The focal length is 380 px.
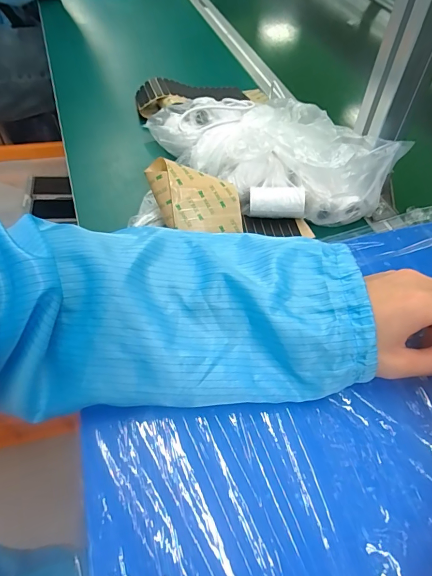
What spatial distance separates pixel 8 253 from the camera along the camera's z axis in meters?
0.270

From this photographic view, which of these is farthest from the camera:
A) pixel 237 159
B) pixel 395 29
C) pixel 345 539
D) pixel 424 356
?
pixel 237 159

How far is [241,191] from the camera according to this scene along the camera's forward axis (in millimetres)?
395

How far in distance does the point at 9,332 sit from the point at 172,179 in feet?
0.622

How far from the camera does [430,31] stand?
299 mm

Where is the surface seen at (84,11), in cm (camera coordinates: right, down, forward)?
(-26.5, -56.6, 79.5)

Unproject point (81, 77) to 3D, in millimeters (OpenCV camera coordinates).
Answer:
(-322, -512, 946)

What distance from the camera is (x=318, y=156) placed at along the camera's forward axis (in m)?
0.369

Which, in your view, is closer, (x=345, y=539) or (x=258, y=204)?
(x=345, y=539)

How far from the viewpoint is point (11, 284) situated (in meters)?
0.272

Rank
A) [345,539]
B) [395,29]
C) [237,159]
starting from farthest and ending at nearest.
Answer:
[237,159] → [395,29] → [345,539]

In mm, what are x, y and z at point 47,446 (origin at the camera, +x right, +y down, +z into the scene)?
(-404, 382, 976)

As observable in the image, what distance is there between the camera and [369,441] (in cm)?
27.1

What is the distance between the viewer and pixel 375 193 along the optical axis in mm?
379

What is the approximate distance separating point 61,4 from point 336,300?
0.863 metres

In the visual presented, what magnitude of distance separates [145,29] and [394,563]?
0.997 m

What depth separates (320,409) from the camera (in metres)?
0.283

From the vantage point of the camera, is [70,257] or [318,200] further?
[318,200]

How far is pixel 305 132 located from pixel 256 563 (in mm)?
376

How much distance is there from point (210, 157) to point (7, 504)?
90.0 cm

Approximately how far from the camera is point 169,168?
1.217ft

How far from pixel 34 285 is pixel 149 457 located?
0.139m
